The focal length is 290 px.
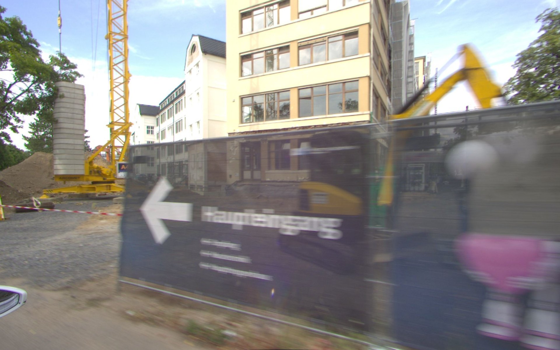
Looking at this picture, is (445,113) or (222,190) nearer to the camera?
(445,113)

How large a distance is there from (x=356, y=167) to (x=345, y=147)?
7.9 inches

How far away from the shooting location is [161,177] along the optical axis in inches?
143

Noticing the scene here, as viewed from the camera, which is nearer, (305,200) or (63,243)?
(305,200)

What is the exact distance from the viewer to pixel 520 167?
1.97 meters

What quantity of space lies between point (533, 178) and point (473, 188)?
0.34 metres

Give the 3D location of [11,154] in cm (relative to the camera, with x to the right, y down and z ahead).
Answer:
(-7308, -675, 7786)

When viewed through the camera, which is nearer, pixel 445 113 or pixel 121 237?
pixel 445 113

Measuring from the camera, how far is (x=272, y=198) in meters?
2.88

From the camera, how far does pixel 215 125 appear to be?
127ft

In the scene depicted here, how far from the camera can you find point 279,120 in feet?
82.0

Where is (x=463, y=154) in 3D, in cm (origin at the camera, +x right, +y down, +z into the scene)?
(138, -19, 216)

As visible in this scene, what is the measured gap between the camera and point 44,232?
8.33 meters

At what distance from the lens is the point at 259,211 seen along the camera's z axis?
2945 mm

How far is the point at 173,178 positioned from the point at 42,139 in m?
82.9

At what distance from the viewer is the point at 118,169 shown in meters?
18.0

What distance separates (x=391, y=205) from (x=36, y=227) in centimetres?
1078

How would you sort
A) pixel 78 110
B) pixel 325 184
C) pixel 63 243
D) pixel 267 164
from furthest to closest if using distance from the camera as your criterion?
1. pixel 78 110
2. pixel 63 243
3. pixel 267 164
4. pixel 325 184

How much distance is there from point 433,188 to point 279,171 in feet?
4.50

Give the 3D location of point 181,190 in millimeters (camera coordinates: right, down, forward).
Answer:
(-1219, 120, 3524)

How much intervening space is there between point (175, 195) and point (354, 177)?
7.28 ft

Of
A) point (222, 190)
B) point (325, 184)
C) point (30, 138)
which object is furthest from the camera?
point (30, 138)

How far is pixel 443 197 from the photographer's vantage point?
218cm
